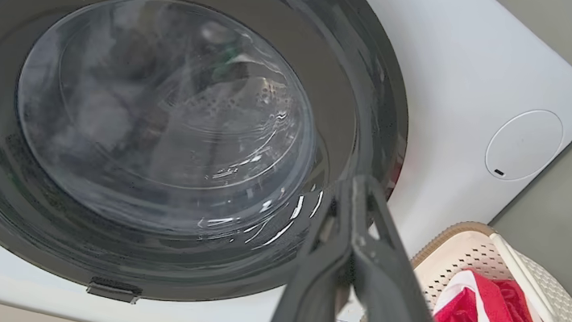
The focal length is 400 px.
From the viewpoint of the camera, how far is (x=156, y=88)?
0.455 m

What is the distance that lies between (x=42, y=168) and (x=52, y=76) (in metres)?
0.114

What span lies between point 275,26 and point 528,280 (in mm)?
331

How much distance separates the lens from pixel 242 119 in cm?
48.2

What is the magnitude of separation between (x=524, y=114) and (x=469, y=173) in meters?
0.102

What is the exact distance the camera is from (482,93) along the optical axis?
41.2 centimetres

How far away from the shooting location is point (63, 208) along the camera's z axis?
0.505m

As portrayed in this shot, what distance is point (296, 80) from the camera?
0.374 metres

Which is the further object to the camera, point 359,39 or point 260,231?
point 260,231

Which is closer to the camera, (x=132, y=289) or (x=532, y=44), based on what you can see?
(x=532, y=44)

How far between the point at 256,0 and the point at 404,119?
0.191 meters

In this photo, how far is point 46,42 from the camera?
1.238ft

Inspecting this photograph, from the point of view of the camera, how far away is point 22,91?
16.17 inches

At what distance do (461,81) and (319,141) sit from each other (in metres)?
0.168

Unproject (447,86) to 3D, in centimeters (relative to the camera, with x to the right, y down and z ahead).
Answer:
(17.5, -7.9, 40.3)

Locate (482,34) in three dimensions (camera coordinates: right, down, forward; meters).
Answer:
(0.196, -0.126, 0.361)

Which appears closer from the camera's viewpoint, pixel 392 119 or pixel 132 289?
pixel 392 119

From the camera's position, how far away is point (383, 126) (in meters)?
0.406

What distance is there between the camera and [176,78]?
449mm

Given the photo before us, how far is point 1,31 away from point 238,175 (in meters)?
0.279

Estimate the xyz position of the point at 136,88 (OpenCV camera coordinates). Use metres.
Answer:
(-0.160, -0.079, 0.452)
